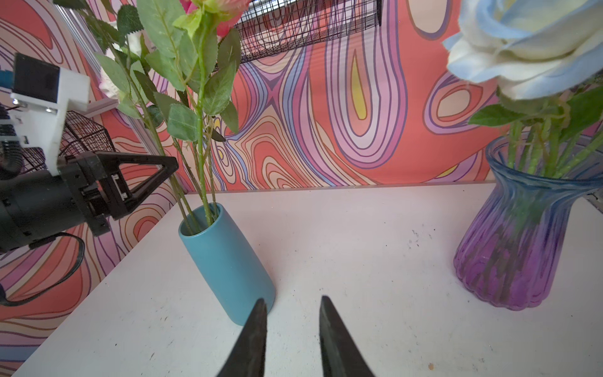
alignment offset from the gripper's centerline to the rose at x=532, y=43: right: 0.11 m, up: 0.10 m
side shift to align with the blue vase at x=220, y=250: left: 0.09 m
jaw tips to the blue vase at x=220, y=250 forward along the approach axis: 0.17 m
end effector advance needed to reach the rose at x=532, y=43: 0.05 m
